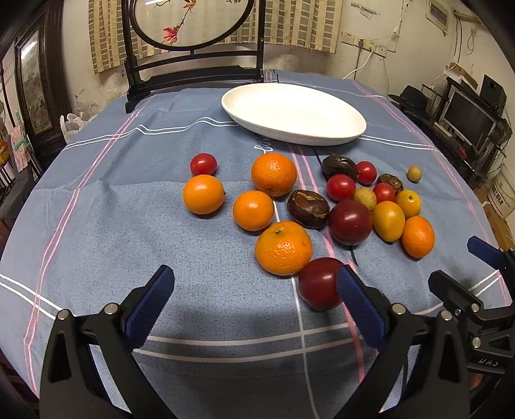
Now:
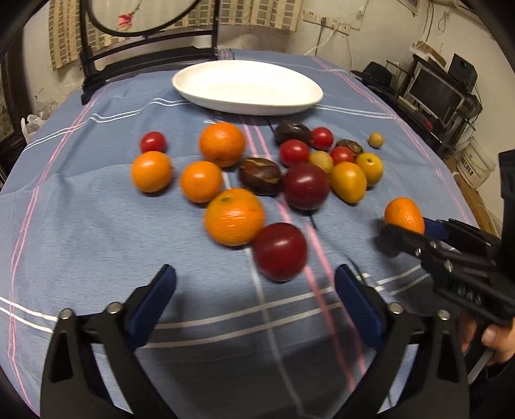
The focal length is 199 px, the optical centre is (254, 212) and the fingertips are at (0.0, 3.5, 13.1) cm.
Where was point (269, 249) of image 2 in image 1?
[314, 281]
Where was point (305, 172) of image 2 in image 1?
[351, 210]
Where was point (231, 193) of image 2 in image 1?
[283, 226]
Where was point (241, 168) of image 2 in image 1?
[291, 200]
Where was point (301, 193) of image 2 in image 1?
[346, 230]
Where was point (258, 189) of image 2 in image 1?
[307, 222]
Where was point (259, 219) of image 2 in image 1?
[308, 253]
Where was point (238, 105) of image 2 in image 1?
[287, 134]
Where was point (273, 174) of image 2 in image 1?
[321, 209]
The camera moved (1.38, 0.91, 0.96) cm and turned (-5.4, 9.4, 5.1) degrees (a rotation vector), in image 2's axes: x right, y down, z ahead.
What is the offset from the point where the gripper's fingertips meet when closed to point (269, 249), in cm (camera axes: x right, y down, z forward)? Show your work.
Same point in image 1: (314, 281)
Lens distortion: too large to triangulate
Depth ≈ 11.6 cm
Right of the camera = (x - centre x) * depth / focal length = (269 - 254) * 11.6 / 199 = 0.9 cm
Down from the camera = (y - centre y) * depth / focal length = (249 - 212) * 11.6 / 199 = 2.2 cm
From the fingertips = (right, down, depth) - fingertips = (0.9, 2.2, 11.6) - (0.0, 3.5, 13.1) = (0.9, -1.3, -1.5) cm
Between the fingers? maybe
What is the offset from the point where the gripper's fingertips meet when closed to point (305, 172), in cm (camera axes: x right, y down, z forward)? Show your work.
Same point in image 1: (351, 210)
Lens distortion: small
Without the rotation = (351, 210) rotated by (5.4, -9.4, -5.1) degrees = (312, 185)
Parallax in y = 185 - 172 = 13 px
Pixels from centre = 185 - 212 = -27 px
Depth = (focal length * move down - pixels from centre * move ahead) / parallax = (199 * 0.91 - (-27) * 0.96) / 13 = (181.09 - (-25.92)) / 13 = 207.01 / 13 = 15.9 cm
Right of the camera ≈ 4.2 cm
Down from the camera ≈ -3.3 cm
From the fingertips = (right, down, depth) - fingertips = (4.2, -3.3, 15.9) - (0.0, 3.5, 13.1) = (4.2, -6.8, 2.8) cm
Between the fingers? no
